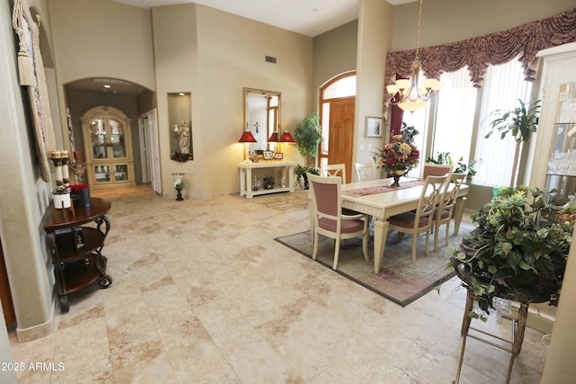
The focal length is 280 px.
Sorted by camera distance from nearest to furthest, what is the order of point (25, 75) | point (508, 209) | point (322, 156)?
1. point (508, 209)
2. point (25, 75)
3. point (322, 156)

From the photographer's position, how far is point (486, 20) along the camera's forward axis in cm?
465

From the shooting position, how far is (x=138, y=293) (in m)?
2.56

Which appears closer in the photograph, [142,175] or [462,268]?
[462,268]

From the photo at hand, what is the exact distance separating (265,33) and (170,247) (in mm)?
5600

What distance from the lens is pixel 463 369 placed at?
1748 millimetres

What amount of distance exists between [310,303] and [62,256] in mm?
2076

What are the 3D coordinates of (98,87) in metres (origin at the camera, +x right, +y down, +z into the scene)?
(-4.90, -2.70, 7.21)

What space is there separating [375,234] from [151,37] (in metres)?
6.13

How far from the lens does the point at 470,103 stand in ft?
16.8

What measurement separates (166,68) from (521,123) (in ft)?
21.4

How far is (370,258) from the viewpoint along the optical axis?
10.9 ft

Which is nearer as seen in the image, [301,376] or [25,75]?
[301,376]

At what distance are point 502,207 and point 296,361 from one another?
1506 millimetres

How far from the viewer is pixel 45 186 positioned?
8.59 ft

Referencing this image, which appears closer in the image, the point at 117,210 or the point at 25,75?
the point at 25,75

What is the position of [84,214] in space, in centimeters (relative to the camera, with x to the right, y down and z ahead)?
(-170, 19, 232)

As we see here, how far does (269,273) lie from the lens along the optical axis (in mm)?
2938

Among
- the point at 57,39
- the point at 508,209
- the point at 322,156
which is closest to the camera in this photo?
the point at 508,209

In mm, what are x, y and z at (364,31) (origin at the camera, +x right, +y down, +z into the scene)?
(1457, -3087, 5340)

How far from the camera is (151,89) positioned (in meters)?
6.03

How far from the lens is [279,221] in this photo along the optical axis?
4.74m

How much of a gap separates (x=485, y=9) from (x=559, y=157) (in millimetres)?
3743
